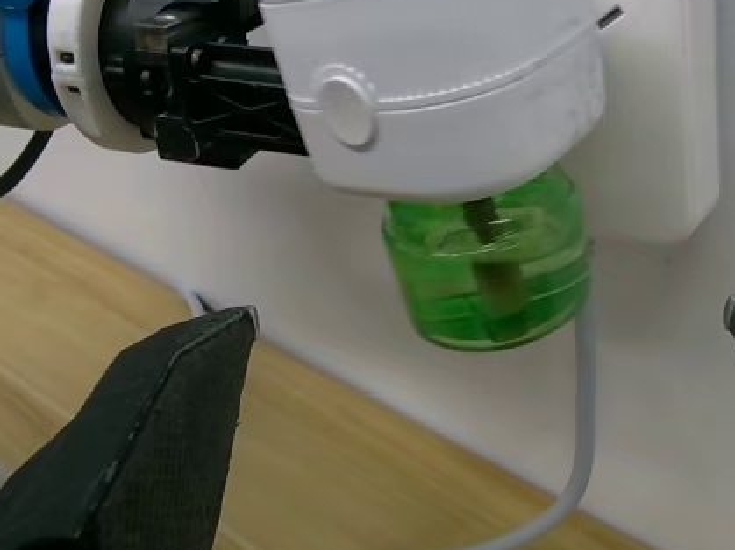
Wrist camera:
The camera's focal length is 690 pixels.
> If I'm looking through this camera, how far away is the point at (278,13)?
12 cm
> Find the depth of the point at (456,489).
35 cm
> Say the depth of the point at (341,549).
33 cm
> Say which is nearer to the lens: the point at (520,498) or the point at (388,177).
the point at (388,177)
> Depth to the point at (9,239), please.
55 cm
